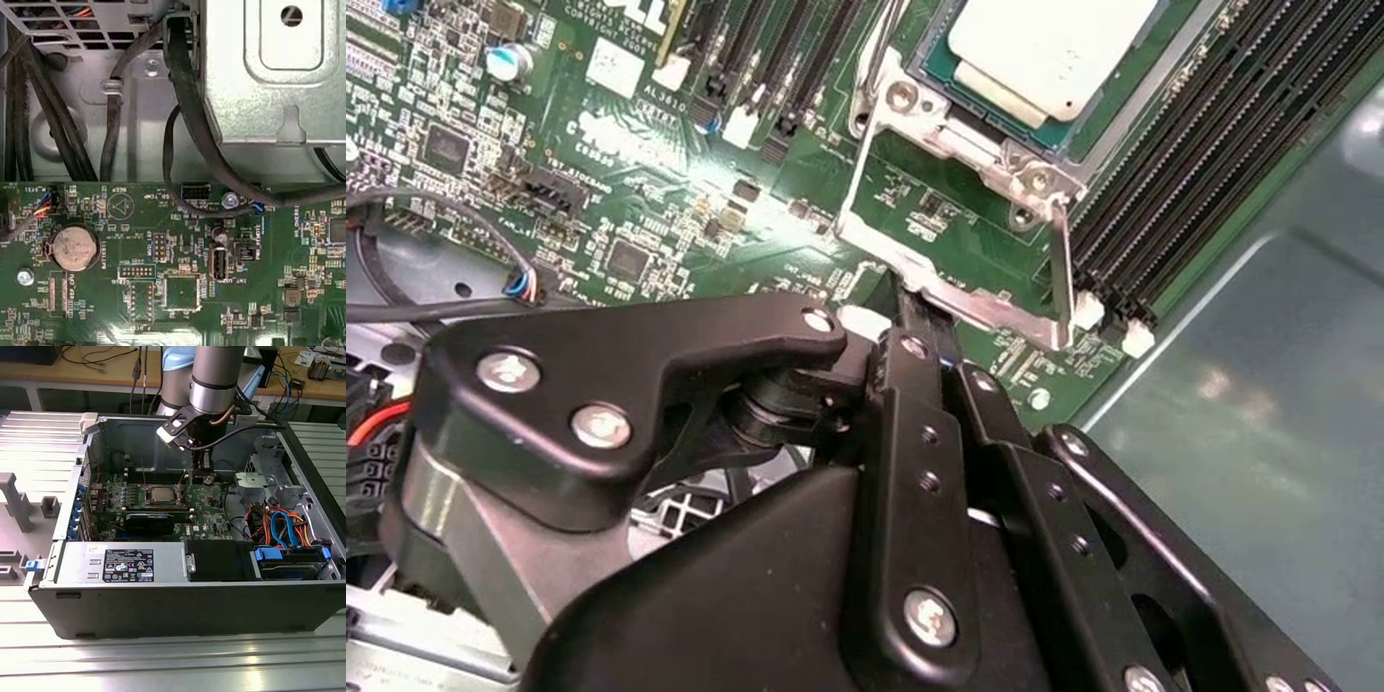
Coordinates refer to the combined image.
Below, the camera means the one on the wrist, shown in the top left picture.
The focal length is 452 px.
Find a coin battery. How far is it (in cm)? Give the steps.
Position in the image: (73, 247)
Edge pixels: (58, 232), (91, 265)
Size in the image = √((91 - 58)² + (265 - 232)²) = 47 px
Actual size ≈ 2.1 cm
Distance from the camera = focal length × actual size / size in the image = 452 × 2.1 / 47 = 20.2 cm
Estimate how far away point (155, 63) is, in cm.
21.8
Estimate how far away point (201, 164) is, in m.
0.222
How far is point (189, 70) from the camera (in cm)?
13.6
